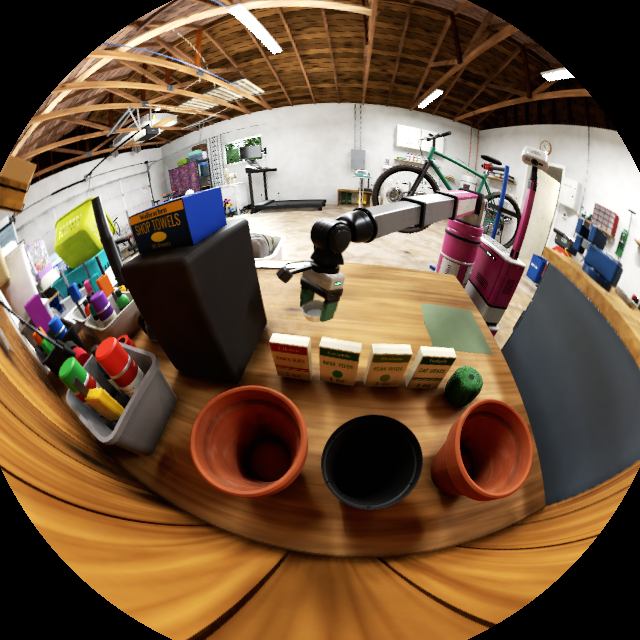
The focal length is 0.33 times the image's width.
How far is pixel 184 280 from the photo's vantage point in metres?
0.257

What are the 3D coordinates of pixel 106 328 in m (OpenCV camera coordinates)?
(-0.659, 0.026, 0.417)

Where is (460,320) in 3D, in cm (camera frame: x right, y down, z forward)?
(45.7, 0.2, 58.7)

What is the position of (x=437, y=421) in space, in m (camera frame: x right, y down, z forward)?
(0.239, 0.207, 0.352)

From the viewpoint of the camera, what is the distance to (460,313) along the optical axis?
0.615m

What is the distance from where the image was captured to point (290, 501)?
0.834ft

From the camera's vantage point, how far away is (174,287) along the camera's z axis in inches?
10.56

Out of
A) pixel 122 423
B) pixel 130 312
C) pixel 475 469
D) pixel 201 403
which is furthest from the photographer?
pixel 130 312

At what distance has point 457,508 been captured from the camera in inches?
8.18

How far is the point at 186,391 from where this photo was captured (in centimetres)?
41.0

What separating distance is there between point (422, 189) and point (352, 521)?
5.653 meters

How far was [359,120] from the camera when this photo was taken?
3547 millimetres

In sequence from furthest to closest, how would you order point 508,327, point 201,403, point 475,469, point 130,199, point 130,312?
point 130,199 > point 508,327 > point 130,312 > point 201,403 > point 475,469

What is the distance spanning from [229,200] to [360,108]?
420.6cm

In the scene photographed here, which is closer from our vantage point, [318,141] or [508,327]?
[508,327]

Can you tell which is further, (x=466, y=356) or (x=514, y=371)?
(x=514, y=371)

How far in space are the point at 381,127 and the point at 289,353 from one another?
19.737 feet

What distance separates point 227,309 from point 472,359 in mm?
606

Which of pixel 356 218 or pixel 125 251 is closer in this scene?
pixel 356 218

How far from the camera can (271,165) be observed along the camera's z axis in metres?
4.622

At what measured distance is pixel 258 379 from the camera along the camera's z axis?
448 mm

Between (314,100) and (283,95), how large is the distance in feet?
2.531

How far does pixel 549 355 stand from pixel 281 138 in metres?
6.372
